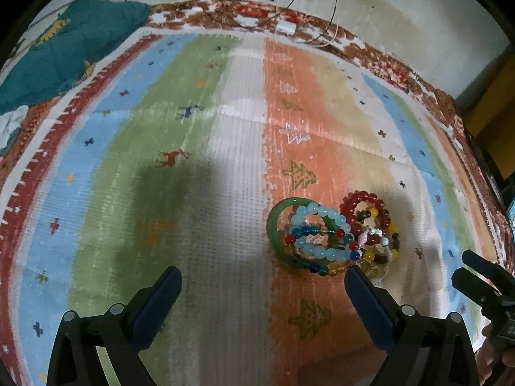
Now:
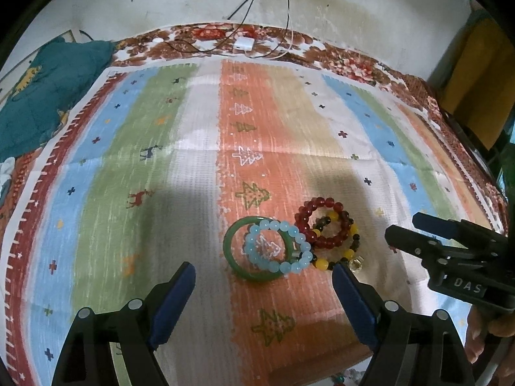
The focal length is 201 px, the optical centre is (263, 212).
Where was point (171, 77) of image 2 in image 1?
[212, 44]
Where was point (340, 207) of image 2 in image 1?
[381, 205]
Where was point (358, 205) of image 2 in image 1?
[394, 205]
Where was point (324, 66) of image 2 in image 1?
[363, 65]
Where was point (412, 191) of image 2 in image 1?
[437, 203]
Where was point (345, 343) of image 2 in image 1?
[371, 342]
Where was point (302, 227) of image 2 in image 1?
[349, 218]
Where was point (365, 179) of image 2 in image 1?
[400, 182]
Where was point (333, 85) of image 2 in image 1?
[372, 84]
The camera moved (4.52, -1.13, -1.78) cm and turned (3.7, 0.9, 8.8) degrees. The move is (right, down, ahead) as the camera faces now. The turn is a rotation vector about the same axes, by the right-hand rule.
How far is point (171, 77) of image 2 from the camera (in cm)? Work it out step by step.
Same point in image 1: (212, 44)
Lens distortion: too large to triangulate
Depth by eye ≈ 37.6 cm
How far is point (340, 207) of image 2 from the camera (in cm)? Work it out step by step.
Same point in image 1: (381, 205)
Lens distortion: too large to triangulate
Depth by eye ≈ 24.5 cm
